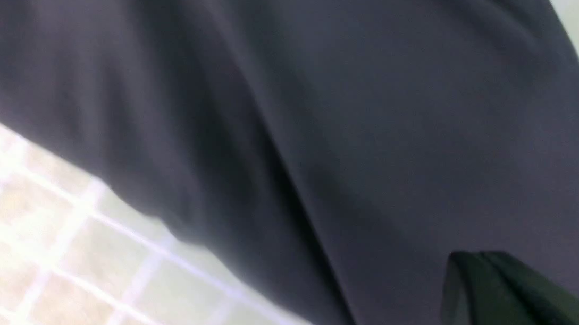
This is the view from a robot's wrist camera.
the spot at [61, 314] minus the spot at [273, 160] depth (inches) ... 1.5
depth of the spot at [557, 52] (inches) ... 8.4
real distance the shirt at [355, 96] to the spot at [385, 283] (inches) ... 3.5
deeper of the spot at [23, 217] and the shirt at [355, 96] ... spot at [23, 217]
camera range to the spot at [472, 85] (inches) ... 8.5
camera range to the spot at [385, 283] (inches) ... 8.9
measured distance the spot at [363, 104] to the spot at [61, 314] (inches) ... 7.5
